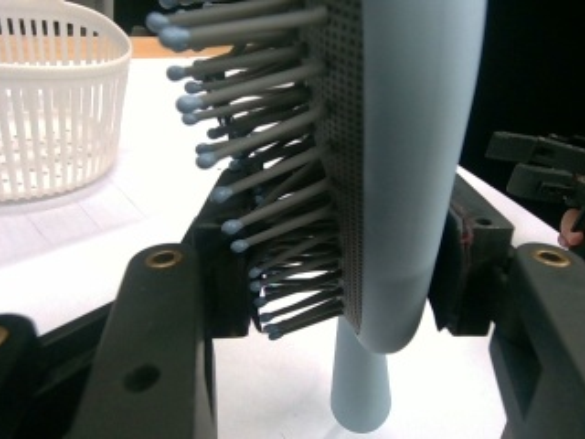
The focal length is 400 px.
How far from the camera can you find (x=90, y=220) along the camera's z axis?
27.3 centimetres

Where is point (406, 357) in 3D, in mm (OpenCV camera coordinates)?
(79, 95, 268)

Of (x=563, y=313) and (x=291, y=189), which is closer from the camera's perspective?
(x=563, y=313)

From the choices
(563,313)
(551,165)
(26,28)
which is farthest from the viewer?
(551,165)

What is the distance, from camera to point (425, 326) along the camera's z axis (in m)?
0.296

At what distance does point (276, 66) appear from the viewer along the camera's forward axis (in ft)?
0.246

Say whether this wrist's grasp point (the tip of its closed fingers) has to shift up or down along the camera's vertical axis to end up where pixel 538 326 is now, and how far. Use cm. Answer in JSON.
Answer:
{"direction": "down", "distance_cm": 2.2}

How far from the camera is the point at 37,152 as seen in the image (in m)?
0.246

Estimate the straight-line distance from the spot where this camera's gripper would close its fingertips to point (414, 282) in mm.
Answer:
33

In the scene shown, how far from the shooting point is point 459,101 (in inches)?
2.40

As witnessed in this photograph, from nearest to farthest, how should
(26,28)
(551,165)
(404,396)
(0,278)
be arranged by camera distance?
1. (0,278)
2. (404,396)
3. (26,28)
4. (551,165)

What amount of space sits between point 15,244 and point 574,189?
0.372 meters

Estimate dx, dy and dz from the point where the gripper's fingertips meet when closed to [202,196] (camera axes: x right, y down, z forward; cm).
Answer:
(-8.4, -1.4, 21.8)

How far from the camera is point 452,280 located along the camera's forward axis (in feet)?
0.284

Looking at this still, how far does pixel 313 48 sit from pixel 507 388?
7.4 cm

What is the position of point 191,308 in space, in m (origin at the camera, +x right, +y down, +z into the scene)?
(-0.016, 0.014, 0.065)

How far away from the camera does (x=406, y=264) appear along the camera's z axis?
80mm

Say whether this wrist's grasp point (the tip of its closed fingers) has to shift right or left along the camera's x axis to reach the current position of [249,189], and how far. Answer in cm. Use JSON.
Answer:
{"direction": "left", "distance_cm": 2.1}

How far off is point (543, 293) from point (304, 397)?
0.187m

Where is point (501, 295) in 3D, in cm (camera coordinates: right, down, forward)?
(4.3, 1.6, 7.9)

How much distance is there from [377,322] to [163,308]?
4.9 centimetres

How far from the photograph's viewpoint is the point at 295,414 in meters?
0.216

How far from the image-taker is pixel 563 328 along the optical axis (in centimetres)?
5.7

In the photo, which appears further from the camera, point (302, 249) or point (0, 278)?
point (0, 278)

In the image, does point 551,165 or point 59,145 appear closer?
point 59,145

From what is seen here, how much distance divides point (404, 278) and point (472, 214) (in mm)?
20
